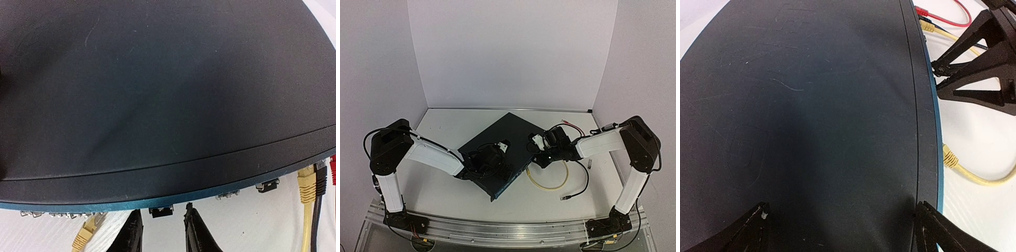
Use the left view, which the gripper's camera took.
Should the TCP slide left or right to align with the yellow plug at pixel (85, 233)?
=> left
